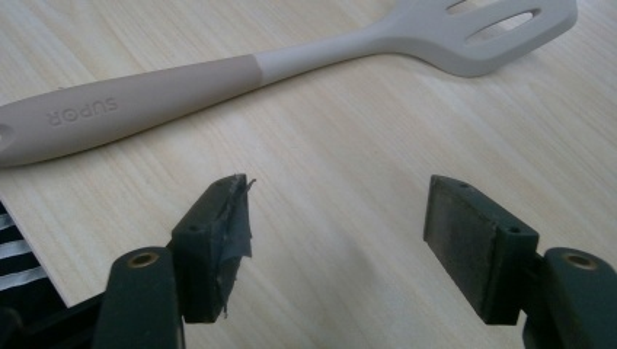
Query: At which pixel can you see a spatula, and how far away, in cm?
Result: (220, 80), 15.0 cm
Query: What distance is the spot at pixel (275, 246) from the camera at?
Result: 13.7 cm.
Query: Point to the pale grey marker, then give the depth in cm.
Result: I can't tell, because I don't see any pale grey marker.
